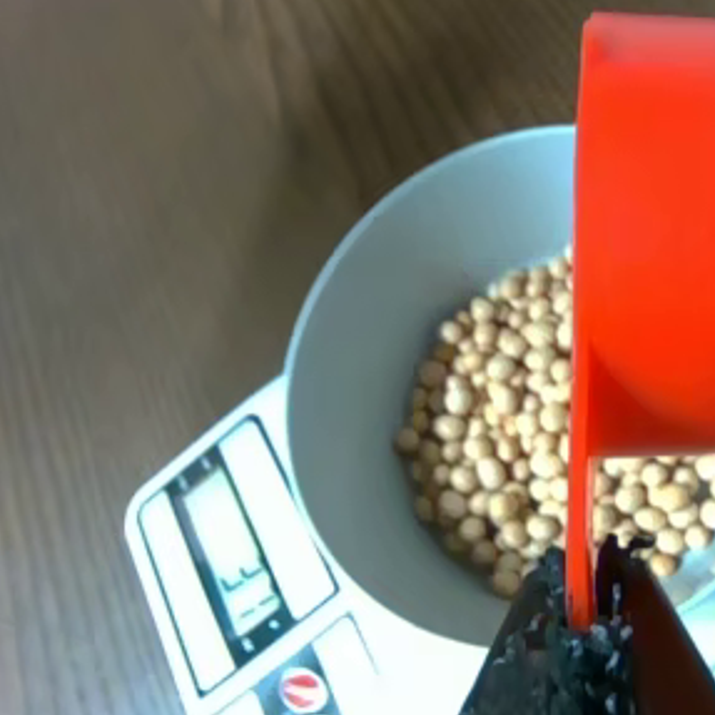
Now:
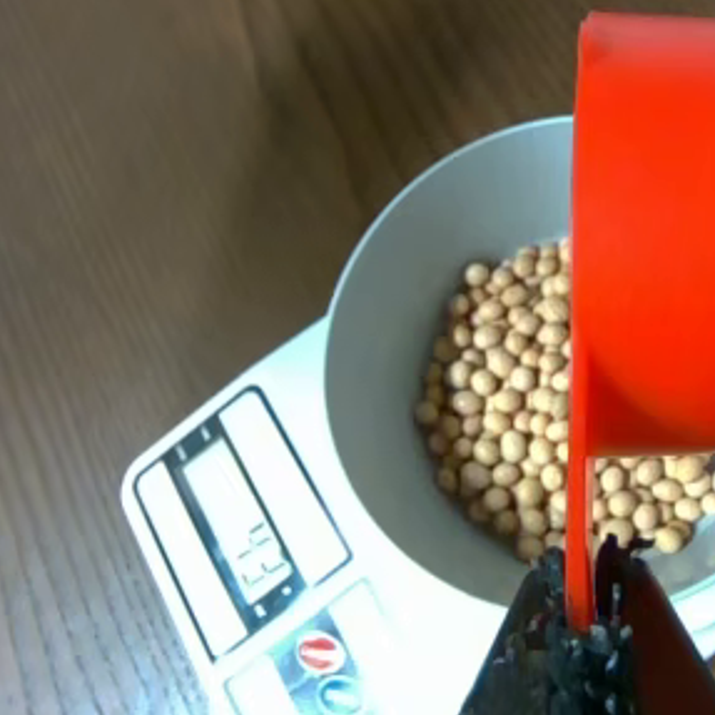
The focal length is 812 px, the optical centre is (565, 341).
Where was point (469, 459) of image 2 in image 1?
[447, 487]
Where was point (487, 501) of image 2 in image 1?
[463, 531]
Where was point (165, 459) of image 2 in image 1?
[167, 489]
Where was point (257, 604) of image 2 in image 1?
[246, 637]
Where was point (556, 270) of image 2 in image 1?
[546, 291]
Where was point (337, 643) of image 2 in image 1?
[320, 681]
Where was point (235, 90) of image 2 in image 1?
[259, 131]
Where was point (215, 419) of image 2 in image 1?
[215, 449]
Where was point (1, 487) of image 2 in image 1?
[22, 517]
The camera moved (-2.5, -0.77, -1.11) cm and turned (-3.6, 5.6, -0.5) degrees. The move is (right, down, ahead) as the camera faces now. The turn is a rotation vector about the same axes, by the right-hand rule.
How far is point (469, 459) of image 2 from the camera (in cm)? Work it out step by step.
Same point in image 1: (447, 487)
Lens distortion: small
With the camera's turn undone = (447, 487) rotated by (3.6, -5.6, 0.5) degrees = (365, 436)
Shift in x = 365 - 469 = -104 px
Pixels from centre = 365 - 565 = -200 px
Depth = (focal length · move right - pixels from centre · move ahead) / shift = (812 · (-2.5) - (-200) · (-1.11)) / (-104) = (-2030 - 222) / (-104) = -2252 / (-104) = 21.7 cm
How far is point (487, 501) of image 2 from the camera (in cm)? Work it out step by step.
Same point in image 1: (463, 531)
Lens distortion: small
With the camera's turn undone = (463, 531) rotated by (3.6, -5.6, 0.5) degrees = (381, 479)
Shift in x = 381 - 487 = -106 px
Pixels from centre = 381 - 565 = -184 px
Depth = (focal length · move right - pixels from centre · move ahead) / shift = (812 · (-2.5) - (-184) · (-1.11)) / (-106) = (-2030 - 204.24) / (-106) = -2234.24 / (-106) = 21.1 cm
